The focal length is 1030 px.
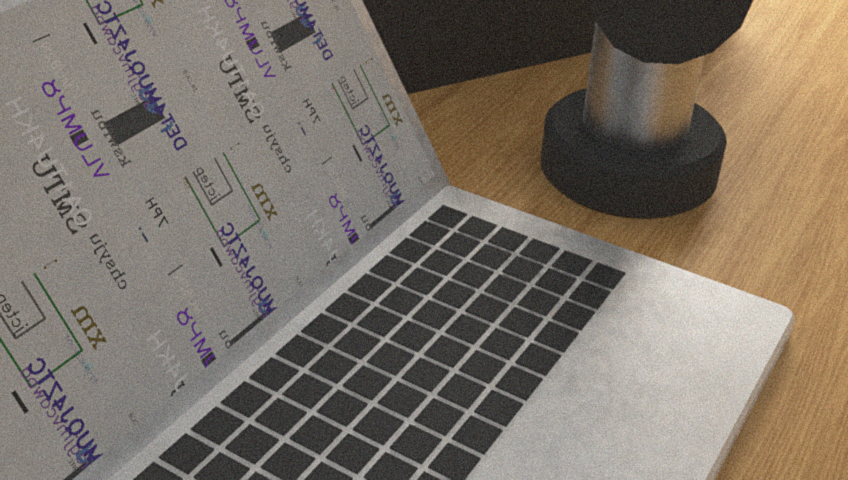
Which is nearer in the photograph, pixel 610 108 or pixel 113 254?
pixel 113 254

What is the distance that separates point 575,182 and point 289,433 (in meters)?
0.244

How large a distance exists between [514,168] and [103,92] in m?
0.277

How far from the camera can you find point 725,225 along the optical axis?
0.593 m

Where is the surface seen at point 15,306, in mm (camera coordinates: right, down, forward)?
(-157, 26, 397)

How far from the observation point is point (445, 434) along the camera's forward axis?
0.438 metres

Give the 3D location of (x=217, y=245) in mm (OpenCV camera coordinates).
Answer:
(-94, 3, 471)

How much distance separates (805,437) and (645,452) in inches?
3.20

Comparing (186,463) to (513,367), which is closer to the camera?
(186,463)

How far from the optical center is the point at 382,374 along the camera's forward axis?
0.467 metres

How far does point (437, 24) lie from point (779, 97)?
9.72 inches

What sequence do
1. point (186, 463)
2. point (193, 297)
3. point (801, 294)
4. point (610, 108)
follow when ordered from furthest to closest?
point (610, 108), point (801, 294), point (193, 297), point (186, 463)

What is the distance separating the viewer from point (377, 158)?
0.557m

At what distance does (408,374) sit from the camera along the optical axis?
0.467 meters

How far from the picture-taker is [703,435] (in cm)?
44.3

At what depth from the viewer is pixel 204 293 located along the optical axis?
1.514 feet

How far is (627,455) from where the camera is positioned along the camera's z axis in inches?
17.03
